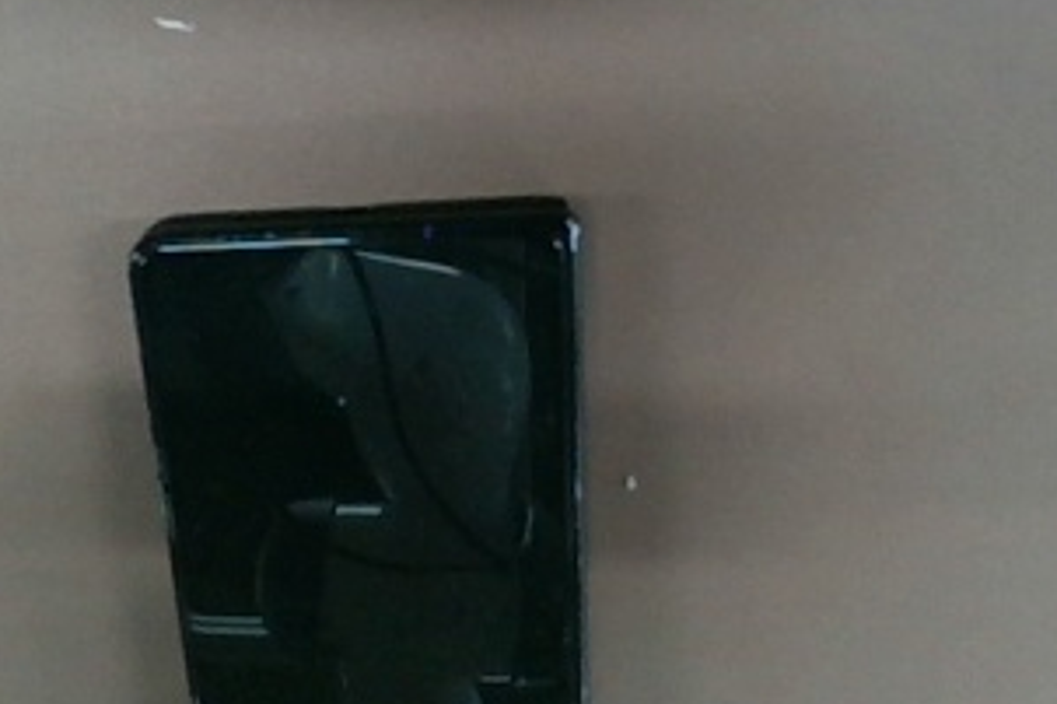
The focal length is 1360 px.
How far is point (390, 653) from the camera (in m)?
0.234
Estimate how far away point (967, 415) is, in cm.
23.4
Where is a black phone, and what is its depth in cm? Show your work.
Pixel: (358, 369)
Endpoints: (178, 598), (584, 591)
Apparent size = sqrt((584 - 178)**2 + (598 - 591)**2) = 406 px
Real size ~ 6.9 cm
Distance from the camera = focal length * real size / apparent size = 1360 * 6.9 / 406 = 23.1 cm
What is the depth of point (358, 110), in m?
0.215
